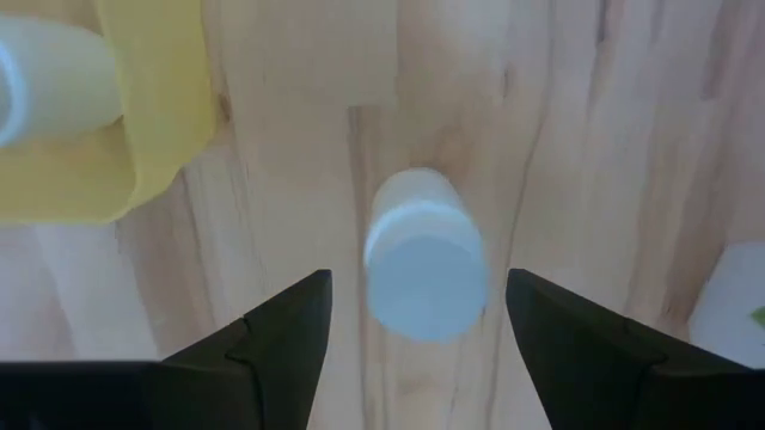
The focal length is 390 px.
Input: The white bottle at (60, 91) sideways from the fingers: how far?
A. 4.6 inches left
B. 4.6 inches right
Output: A
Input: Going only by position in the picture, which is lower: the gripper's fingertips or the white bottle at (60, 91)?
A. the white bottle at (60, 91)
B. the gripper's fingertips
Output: B
